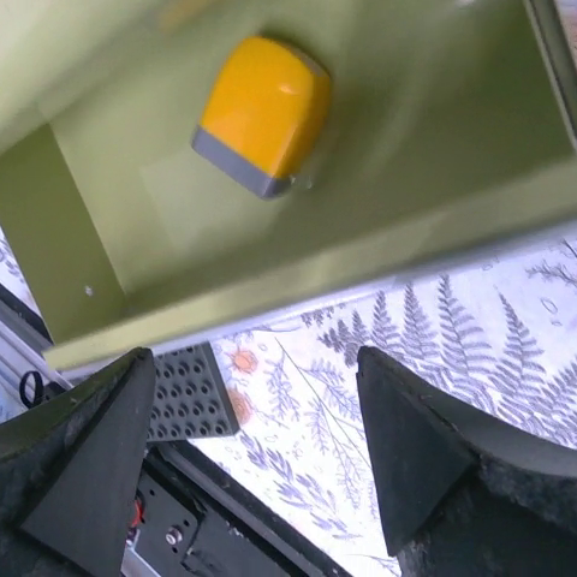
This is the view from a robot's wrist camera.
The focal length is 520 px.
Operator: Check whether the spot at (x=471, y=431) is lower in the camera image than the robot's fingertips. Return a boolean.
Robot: True
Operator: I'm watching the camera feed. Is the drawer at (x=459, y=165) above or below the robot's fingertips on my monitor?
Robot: Above
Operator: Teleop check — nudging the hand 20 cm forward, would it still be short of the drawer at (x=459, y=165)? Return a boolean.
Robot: False
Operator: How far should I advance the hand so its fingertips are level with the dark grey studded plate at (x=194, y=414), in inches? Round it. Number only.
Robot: 4
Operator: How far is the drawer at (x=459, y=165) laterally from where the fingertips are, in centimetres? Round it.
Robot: right by 7
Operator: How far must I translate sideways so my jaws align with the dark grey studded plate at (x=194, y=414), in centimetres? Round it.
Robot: left by 5
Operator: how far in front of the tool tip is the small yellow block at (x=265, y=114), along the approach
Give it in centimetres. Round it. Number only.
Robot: 9
